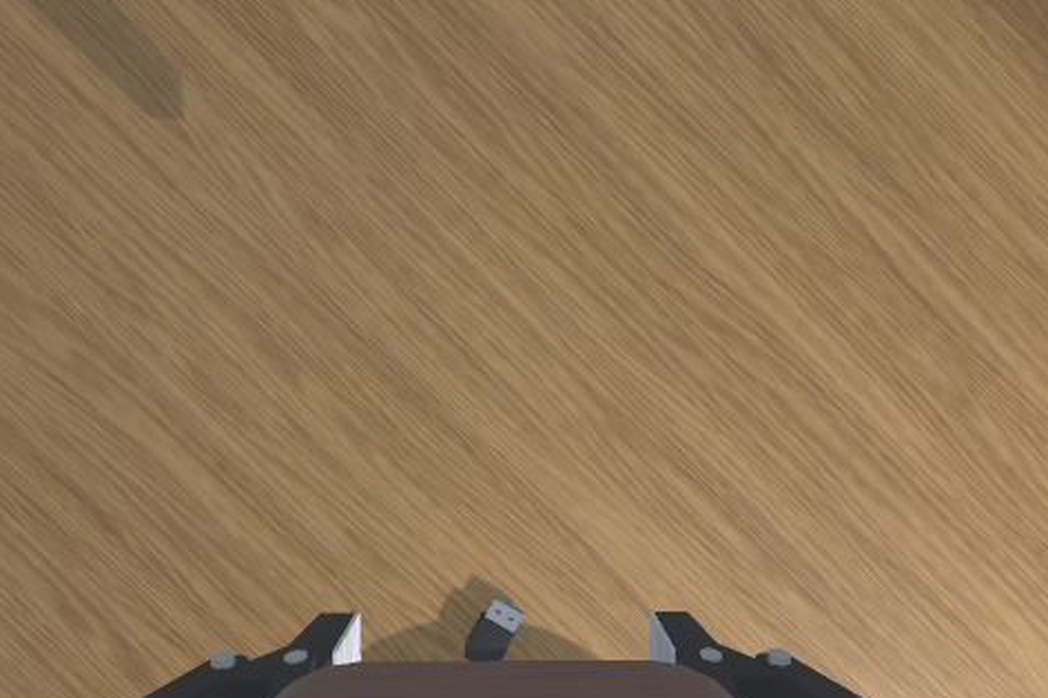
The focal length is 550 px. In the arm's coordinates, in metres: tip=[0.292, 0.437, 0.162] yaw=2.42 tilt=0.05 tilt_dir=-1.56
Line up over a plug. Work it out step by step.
Plug: pixel (492, 632)
Where the gripper would land: (514, 538)
Error right in the image ≈ -0.007 m
Error up in the image ≈ -0.038 m
Image right, in the arm's axes = (cos(yaw), sin(yaw)) = (cos(2.42), sin(2.42)) = (-0.751, 0.661)
Image up, in the arm's axes = (-sin(yaw), cos(yaw)) = (-0.661, -0.751)
Move = error right · image right + error up · image up = -0.007 · (-0.751, 0.661) + (-0.038) · (-0.661, -0.751) = (0.030, 0.024) m
Goal = tip + move = (0.292, 0.437) + (0.030, 0.024) = (0.322, 0.461) m
Length of the move = √(0.030² + 0.024²) = 0.038 m
Lined up already (within 0.02 m)? 0.038 ≥ 0.02, so no
